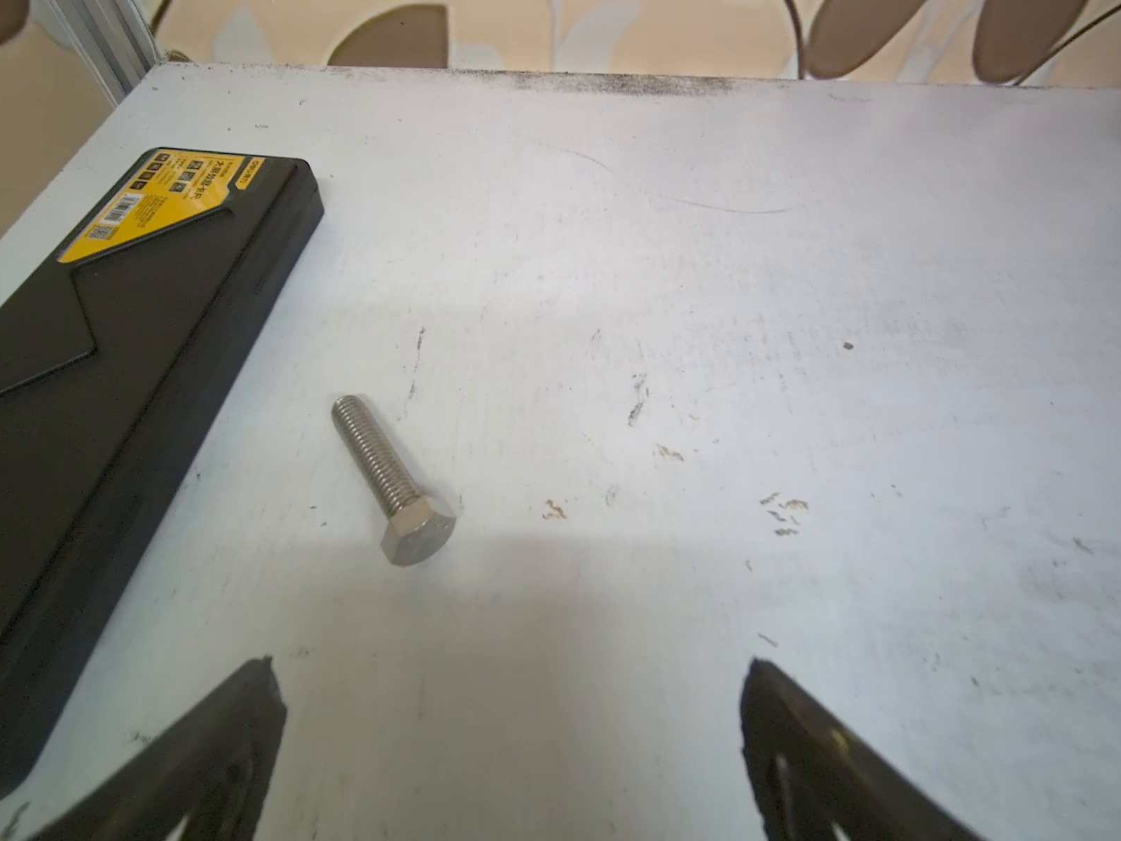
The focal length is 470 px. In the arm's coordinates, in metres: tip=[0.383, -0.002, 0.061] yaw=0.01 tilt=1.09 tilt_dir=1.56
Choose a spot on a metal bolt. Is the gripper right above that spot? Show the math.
Metal bolt: at (421, 521)
Where the gripper would land: (504, 713)
Offset right in the picture ≈ -0.026 m
Offset up in the picture ≈ 0.046 m
Picture right, in the arm's axes = (cos(yaw), sin(yaw)) = (cos(0.01), sin(0.01)) = (1.000, 0.010)
Picture up, in the arm's axes = (-sin(yaw), cos(yaw)) = (-0.010, 1.000)
Move = offset right × picture right + offset up × picture up = -0.026 × (1.000, 0.010) + 0.046 × (-0.010, 1.000) = (-0.026, 0.046) m
New position = tip + move = (0.383, -0.002) + (-0.026, 0.046) = (0.357, 0.044) m
Distance to move = √((-0.026)² + 0.046²) = 0.053 m
Lined up (within 0.02 m)? 0.053 ≥ 0.02, so no
